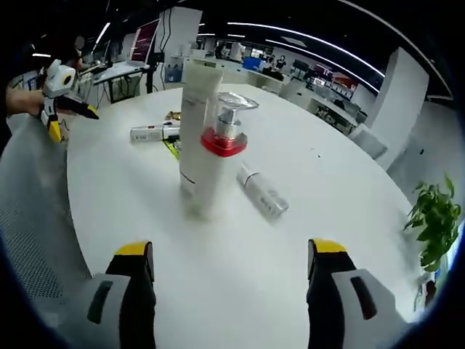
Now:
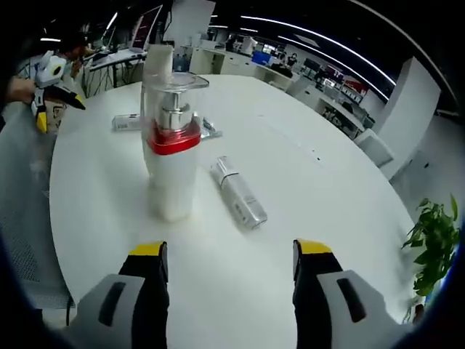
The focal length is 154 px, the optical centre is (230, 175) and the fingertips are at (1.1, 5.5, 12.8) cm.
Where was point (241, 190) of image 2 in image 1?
[264, 186]
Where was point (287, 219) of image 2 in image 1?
[301, 208]
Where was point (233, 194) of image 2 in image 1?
[258, 190]
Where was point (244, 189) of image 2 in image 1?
[266, 185]
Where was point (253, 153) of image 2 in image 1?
[264, 156]
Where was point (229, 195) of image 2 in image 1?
[254, 191]
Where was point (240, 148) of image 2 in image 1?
[253, 152]
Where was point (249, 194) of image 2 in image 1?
[271, 188]
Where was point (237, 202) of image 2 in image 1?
[263, 196]
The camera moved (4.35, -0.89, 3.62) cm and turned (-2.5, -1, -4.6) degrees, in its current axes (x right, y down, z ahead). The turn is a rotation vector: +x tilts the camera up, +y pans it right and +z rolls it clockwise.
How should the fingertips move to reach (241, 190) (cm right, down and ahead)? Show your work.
Same point in image 1: (264, 186)
Lens distortion: small
With the camera's turn undone = (264, 186) rotated by (2.5, 1, 4.6) degrees = (266, 182)
Disparity in x = 266 - 241 = 25 px
Pixels from centre = 266 - 230 = 36 px
Depth = (focal length * move right - pixels from centre * move ahead) / disparity = (154 * 4.35 - 36 * 3.62) / 25 = (669.9 - 130.32) / 25 = 539.58 / 25 = 21.6 cm
Right of the camera = (x - centre x) * depth / focal length = (241 - 230) * 21.6 / 154 = 1.5 cm
Down from the camera = (y - centre y) * depth / focal length = (190 - 175) * 21.6 / 154 = 2.1 cm
From the fingertips = (right, down, depth) - fingertips = (1.5, 2.1, 21.6) - (1.1, 5.5, 12.8) = (0.4, -3.4, 8.8) cm
Would the fingertips close on that exact spot? no
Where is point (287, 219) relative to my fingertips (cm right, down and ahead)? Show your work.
Same point in image 1: (301, 208)
Lens distortion: too large to triangulate
Depth by eye ≈ 23.2 cm
Right of the camera ≈ 9.3 cm
Down from the camera ≈ 7.3 cm
From the fingertips = (right, down, depth) - fingertips = (9.3, 7.3, 23.2) - (1.1, 5.5, 12.8) = (8.2, 1.8, 10.4) cm
Would the fingertips close on that exact spot? no
